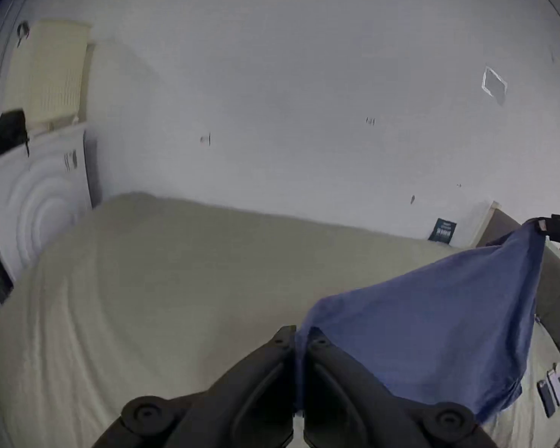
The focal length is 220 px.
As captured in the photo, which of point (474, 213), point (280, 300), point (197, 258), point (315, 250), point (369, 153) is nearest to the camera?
point (280, 300)

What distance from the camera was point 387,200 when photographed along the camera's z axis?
3.010ft

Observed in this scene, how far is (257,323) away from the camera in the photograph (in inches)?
16.41

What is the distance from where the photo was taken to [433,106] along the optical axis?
2.289 ft

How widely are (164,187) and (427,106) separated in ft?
4.011

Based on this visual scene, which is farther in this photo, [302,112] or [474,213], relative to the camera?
[474,213]

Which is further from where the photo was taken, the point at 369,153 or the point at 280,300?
the point at 369,153

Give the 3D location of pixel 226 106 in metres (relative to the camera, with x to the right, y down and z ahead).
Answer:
(-0.216, -0.455, 0.748)

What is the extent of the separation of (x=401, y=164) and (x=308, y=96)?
499mm

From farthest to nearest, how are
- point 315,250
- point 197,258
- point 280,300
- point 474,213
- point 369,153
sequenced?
1. point 474,213
2. point 369,153
3. point 315,250
4. point 197,258
5. point 280,300

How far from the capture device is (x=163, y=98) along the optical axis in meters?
0.718

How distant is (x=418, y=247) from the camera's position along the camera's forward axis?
0.865 m

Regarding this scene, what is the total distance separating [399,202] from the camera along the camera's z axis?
3.016ft

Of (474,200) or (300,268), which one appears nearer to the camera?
(300,268)

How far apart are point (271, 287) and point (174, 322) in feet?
0.817

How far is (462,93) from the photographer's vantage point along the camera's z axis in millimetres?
641

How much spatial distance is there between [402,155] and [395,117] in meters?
0.172

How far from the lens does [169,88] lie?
0.698 m

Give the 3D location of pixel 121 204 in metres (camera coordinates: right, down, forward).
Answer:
(-0.683, -0.096, 0.770)

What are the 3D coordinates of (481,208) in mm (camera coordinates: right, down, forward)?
(1212, -121, 913)

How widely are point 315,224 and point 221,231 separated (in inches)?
15.52

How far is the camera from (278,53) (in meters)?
0.645

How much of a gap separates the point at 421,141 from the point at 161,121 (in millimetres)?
1123
